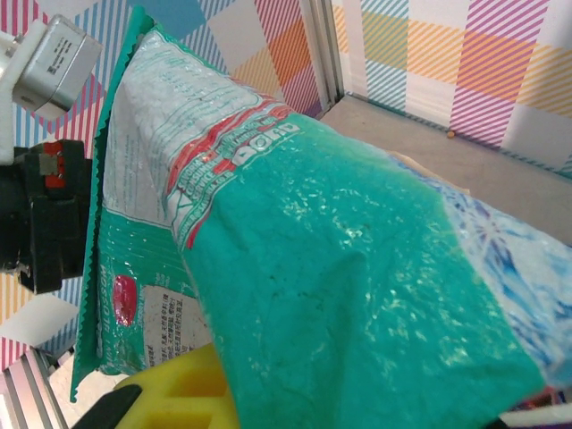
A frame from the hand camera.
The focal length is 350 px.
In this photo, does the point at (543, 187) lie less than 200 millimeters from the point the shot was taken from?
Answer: no
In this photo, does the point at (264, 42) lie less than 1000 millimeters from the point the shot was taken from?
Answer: yes
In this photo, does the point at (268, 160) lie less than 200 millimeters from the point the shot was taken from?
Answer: yes
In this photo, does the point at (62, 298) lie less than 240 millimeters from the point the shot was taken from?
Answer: no
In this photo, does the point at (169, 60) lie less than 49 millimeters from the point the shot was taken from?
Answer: no
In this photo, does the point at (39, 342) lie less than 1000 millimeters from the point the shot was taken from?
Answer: yes
